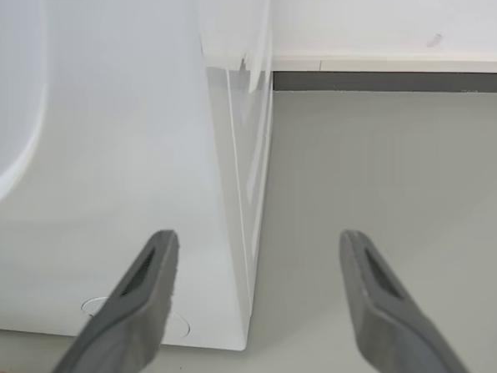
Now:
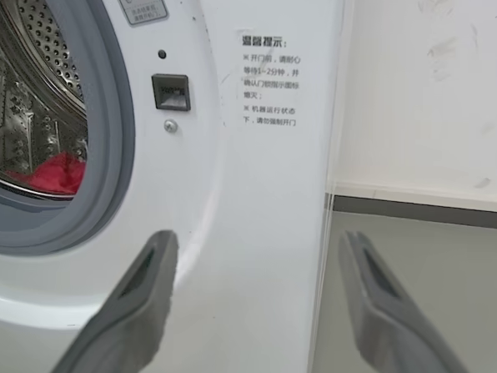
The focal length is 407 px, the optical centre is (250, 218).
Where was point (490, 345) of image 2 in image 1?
[443, 208]
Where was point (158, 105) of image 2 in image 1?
out of view
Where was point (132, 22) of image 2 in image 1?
out of view
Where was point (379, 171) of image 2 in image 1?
[321, 37]
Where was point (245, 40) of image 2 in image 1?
out of view
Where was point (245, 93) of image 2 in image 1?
out of view
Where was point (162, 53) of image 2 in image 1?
out of view
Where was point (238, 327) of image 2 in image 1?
[135, 190]
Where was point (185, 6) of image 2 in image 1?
out of view
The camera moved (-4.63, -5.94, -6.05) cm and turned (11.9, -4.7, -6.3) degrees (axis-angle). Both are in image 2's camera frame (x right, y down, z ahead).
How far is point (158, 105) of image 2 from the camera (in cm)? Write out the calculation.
Same point in image 1: out of view, so can't triangulate
Depth by eye ≈ 25.4 cm
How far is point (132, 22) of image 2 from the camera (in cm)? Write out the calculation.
Same point in image 1: out of view, so can't triangulate
Depth by eye ≈ 23.0 cm
